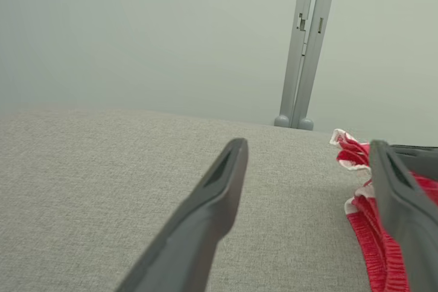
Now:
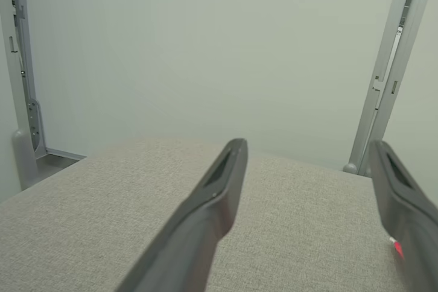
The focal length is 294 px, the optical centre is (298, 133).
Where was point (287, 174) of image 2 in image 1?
[192, 135]
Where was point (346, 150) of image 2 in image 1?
[276, 100]
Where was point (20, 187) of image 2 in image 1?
out of view
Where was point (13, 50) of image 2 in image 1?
out of view
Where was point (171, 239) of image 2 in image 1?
on the gripper
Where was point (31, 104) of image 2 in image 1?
out of view
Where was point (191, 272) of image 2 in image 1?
on the gripper
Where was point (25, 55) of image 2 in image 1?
out of view
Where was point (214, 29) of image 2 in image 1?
out of view
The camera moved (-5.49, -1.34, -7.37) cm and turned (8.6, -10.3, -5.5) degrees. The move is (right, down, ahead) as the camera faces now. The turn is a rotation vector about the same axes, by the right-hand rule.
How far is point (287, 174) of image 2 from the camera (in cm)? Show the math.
Match in image 1: (192, 135)
Lens distortion: small
Corrected for the turn = (192, 135) rotated by (-8.6, 10.3, 5.5) degrees = (246, 171)
Shift in x = 246 - 287 = -41 px
Pixels from centre = 246 - 298 = -52 px
Depth = (focal length * move right - pixels from centre * move ahead) / shift = (294 * (-5.49) - (-52) * (-7.37)) / (-41) = (-1614.06 - 383.24) / (-41) = -1997.3 / (-41) = 48.7 cm
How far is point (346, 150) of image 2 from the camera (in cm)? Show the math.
Match in image 1: (276, 100)
Lens distortion: small
Corrected for the turn = (276, 100) rotated by (-8.6, 10.3, 5.5) degrees = (330, 145)
Shift in x = 330 - 346 = -16 px
Pixels from centre = 330 - 298 = 32 px
Depth = (focal length * move right - pixels from centre * move ahead) / shift = (294 * (-5.49) - 32 * (-7.37)) / (-16) = (-1614.06 - (-235.84)) / (-16) = -1378.22 / (-16) = 86.1 cm
